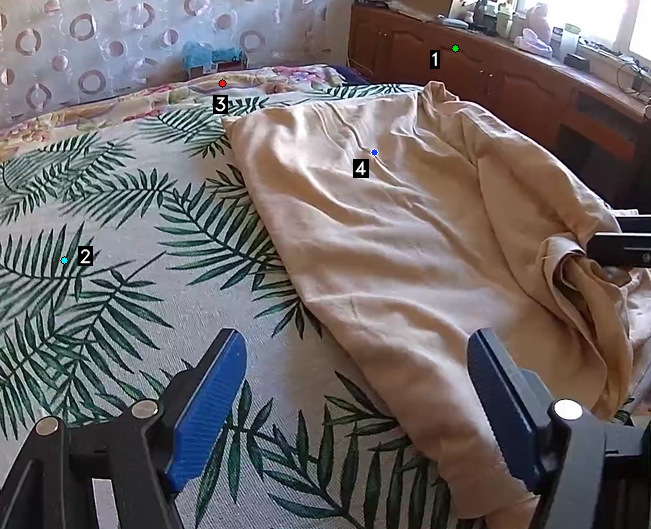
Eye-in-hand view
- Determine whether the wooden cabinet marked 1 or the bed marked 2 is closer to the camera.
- The bed.
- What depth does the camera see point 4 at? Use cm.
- 31.1 cm.
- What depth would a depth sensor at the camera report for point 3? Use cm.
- 116.3 cm.
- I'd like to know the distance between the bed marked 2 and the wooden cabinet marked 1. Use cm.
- 164.0 cm.
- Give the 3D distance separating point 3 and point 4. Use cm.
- 108.5 cm.
